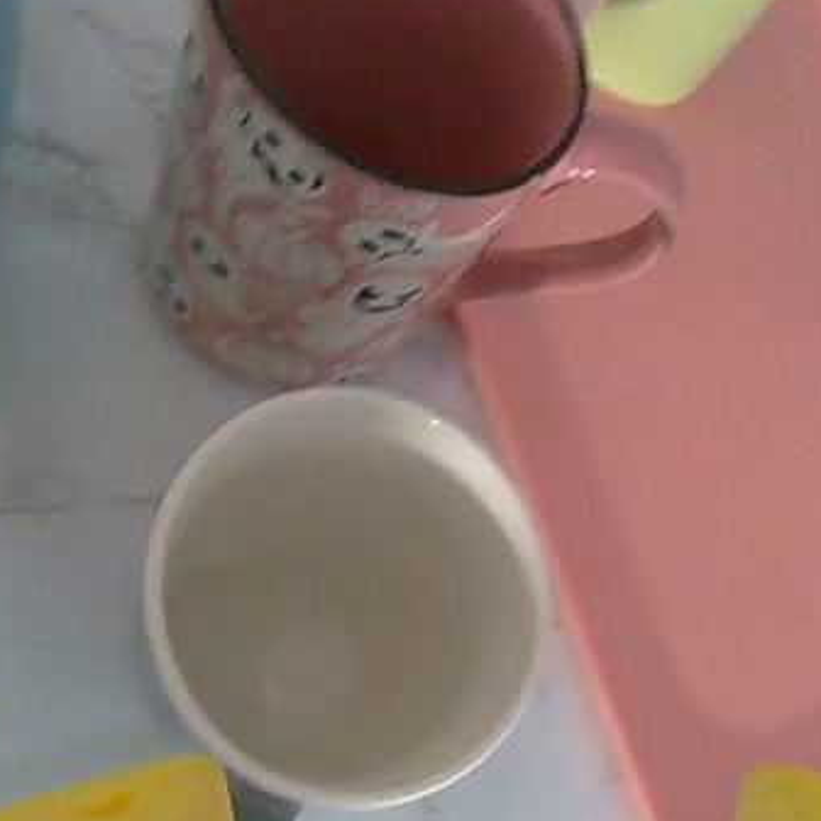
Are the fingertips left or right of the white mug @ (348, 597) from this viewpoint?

Right

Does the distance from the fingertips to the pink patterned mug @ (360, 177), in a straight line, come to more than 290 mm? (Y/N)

N

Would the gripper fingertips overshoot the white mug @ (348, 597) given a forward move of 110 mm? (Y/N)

N

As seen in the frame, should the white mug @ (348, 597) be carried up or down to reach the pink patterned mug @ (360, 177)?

Up

